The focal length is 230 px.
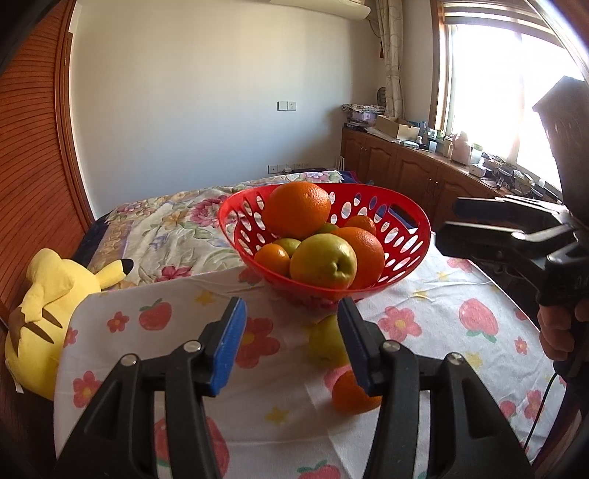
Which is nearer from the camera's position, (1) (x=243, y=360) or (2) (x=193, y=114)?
(1) (x=243, y=360)

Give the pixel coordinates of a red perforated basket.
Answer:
(408, 239)

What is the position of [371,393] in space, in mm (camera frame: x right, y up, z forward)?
(28, -52, 63)

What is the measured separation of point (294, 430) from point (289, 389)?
0.042 m

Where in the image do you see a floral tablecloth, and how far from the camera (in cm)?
(423,313), 24.8 cm

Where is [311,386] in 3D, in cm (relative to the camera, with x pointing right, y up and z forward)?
(1.9, -13.3, 18.2)

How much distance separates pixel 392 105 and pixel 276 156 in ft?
3.912

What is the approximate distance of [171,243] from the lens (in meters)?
0.802

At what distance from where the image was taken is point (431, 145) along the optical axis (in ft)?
4.547

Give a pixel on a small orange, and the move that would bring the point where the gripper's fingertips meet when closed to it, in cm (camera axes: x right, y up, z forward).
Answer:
(349, 393), offset (4.4, -8.0, 1.2)

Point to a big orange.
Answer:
(297,209)

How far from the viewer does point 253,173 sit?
6.575 feet

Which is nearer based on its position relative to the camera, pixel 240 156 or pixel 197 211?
pixel 197 211

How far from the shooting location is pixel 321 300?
200mm

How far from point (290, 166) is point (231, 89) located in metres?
0.932

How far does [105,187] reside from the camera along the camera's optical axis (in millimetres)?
1471

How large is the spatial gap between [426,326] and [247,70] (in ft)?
6.572

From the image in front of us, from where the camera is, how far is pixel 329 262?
0.176m

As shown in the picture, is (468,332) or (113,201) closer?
(468,332)

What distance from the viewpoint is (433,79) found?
1205mm

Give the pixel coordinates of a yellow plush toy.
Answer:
[48, 306]

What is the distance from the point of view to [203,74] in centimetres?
131.3

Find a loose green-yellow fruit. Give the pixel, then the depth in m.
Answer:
(326, 341), 0.181 m
